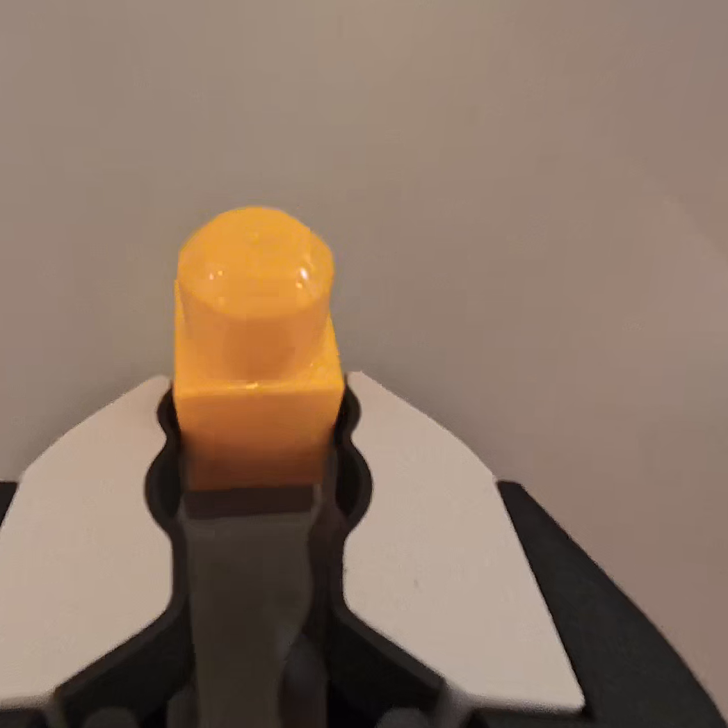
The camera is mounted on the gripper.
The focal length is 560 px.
Input: Say the depth of the orange single-stud block near x=256, y=332. I need it in centimetres. Return JSON.
Output: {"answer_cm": 9.1}
Input: Distance of the orange single-stud block near x=256, y=332 relative to the point at x=487, y=723, in centimetres? Return JSON.
Output: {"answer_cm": 6.2}
Input: Quick one: depth of the point at x=19, y=598, in centimetres? Return JSON.
Output: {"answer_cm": 6.3}
Input: how far between the point at x=520, y=373 and the point at x=217, y=430
I need it in centimetres. Return JSON.
Output: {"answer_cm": 9.2}
